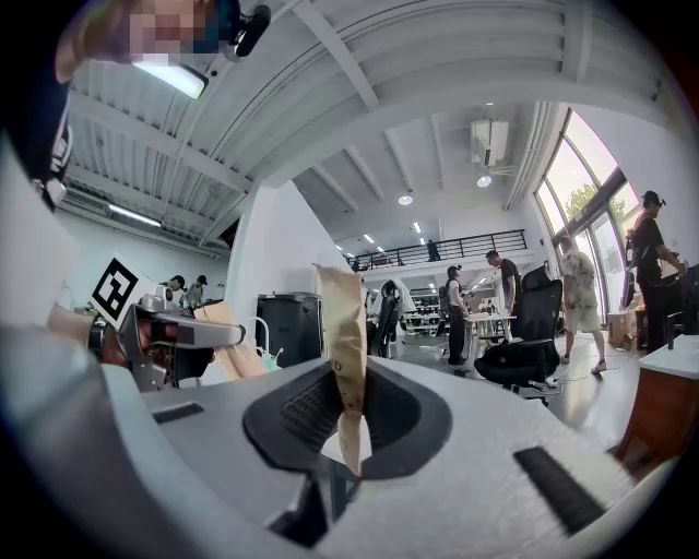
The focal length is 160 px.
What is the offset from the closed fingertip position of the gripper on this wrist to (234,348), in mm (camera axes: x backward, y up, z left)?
(-56, -34, 133)

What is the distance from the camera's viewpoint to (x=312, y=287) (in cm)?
335.6

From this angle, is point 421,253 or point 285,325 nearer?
point 285,325

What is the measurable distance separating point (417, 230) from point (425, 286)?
8.292ft

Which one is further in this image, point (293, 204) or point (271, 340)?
point (293, 204)

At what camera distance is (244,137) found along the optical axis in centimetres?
126.3

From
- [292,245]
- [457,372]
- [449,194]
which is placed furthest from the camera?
[449,194]

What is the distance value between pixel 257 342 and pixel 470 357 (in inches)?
128.26

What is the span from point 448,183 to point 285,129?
244.76 inches

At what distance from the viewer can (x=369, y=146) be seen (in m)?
4.572

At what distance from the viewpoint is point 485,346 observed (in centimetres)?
113.0

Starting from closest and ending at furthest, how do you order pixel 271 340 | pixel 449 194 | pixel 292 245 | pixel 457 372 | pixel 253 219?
pixel 271 340 < pixel 253 219 < pixel 457 372 < pixel 292 245 < pixel 449 194

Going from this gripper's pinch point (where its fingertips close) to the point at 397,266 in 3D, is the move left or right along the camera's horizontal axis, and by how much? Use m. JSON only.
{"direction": "right", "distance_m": 1.756}

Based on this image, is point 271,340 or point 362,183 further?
point 362,183

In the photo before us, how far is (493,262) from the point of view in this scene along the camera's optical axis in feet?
6.332

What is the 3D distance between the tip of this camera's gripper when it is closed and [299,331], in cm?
144.9

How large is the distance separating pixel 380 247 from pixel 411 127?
17.155 ft

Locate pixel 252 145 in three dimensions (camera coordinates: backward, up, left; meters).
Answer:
(-1.398, 1.462, 1.113)

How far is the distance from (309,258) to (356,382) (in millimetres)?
3476

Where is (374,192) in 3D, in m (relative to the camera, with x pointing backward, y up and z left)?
(-6.527, 3.524, -0.940)

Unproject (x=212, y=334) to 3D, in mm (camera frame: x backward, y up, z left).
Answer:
(-143, -65, 152)

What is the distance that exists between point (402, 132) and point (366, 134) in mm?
4199

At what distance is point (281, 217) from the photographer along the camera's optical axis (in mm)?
2905

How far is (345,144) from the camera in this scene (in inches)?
50.01

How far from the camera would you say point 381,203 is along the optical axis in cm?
690.0

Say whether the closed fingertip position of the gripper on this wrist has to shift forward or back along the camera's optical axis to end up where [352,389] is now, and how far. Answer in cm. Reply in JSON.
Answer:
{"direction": "back", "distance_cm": 2.1}

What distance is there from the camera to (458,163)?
429.1 centimetres
